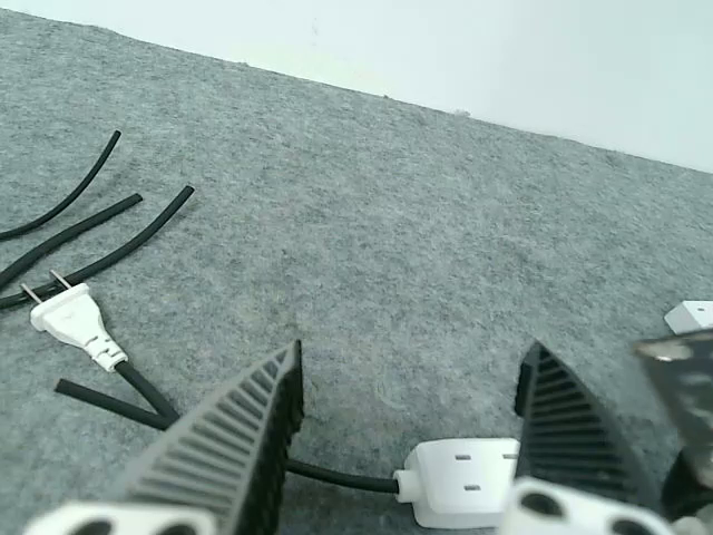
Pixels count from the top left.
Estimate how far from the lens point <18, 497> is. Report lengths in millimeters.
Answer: 163
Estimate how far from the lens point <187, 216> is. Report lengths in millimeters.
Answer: 276
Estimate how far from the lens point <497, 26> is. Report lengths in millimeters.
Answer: 406
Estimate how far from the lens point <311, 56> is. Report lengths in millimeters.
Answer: 415
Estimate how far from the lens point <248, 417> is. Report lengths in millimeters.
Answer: 95
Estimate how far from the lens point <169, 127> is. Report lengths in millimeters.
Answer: 328
